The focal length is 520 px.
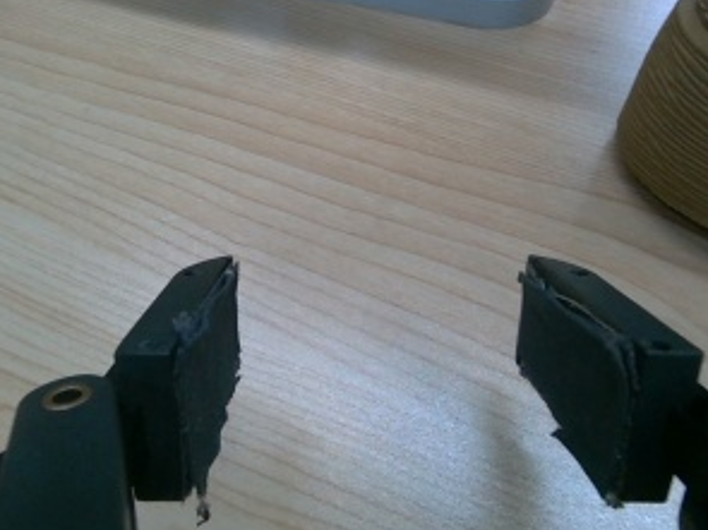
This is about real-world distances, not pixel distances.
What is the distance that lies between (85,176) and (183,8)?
0.349ft

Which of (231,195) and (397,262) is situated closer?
(397,262)

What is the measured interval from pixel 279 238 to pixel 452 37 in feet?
0.37

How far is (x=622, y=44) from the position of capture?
196 millimetres

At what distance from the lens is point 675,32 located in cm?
13.5

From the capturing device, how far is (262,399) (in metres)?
0.13

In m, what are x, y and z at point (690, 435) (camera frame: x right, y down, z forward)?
(0.042, 0.021, 0.066)

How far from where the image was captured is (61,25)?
0.24m

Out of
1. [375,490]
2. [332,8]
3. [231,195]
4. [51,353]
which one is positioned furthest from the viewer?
[332,8]

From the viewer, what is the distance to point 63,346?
145 millimetres

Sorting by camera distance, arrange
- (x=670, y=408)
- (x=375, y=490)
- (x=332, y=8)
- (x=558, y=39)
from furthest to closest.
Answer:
(x=332, y=8) → (x=558, y=39) → (x=375, y=490) → (x=670, y=408)

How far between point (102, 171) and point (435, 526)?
157 mm

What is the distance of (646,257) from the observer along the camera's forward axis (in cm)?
14.6

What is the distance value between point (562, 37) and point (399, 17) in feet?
0.21

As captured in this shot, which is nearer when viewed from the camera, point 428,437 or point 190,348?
point 190,348

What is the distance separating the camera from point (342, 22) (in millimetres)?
220

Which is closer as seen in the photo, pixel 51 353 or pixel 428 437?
pixel 428 437

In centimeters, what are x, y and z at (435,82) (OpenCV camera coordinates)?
(3.0, -6.7, 19.4)

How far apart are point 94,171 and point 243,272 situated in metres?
0.08

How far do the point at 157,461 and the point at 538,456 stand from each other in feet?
0.29

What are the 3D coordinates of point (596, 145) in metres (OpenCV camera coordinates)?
(0.078, -0.039, 0.170)

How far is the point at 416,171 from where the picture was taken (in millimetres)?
170

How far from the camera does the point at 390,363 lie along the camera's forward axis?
13.5 centimetres
